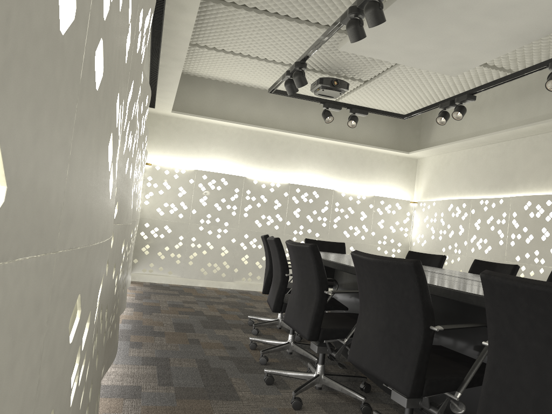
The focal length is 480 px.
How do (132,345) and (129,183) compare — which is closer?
(129,183)

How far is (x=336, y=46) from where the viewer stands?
14.1ft

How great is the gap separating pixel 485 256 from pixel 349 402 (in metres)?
3.27

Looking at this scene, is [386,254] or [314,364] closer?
[314,364]

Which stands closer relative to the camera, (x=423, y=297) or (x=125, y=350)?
(x=423, y=297)

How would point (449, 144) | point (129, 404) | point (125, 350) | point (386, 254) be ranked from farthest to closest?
point (386, 254)
point (449, 144)
point (125, 350)
point (129, 404)

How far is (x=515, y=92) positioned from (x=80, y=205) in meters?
5.45

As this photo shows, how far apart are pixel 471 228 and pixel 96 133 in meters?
5.39

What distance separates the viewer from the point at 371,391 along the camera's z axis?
101 inches

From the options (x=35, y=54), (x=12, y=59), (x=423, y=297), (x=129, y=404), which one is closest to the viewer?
(x=12, y=59)

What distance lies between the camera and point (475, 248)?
5208 mm

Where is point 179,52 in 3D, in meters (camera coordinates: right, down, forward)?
(-0.72, -1.15, 3.55)

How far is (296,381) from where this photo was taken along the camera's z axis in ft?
8.48

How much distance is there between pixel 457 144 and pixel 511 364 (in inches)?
181

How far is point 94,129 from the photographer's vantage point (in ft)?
1.59

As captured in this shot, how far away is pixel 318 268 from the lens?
7.26ft

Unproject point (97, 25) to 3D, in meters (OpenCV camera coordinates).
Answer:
(-0.17, -0.17, 0.45)

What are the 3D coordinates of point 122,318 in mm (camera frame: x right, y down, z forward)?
(-1154, 842, 3598)

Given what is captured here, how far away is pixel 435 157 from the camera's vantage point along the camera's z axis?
6.31 m

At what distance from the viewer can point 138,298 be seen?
4.55 metres

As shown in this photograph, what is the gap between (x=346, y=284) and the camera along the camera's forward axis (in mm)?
3409

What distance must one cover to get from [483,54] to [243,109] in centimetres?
335

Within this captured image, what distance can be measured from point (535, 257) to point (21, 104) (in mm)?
4910
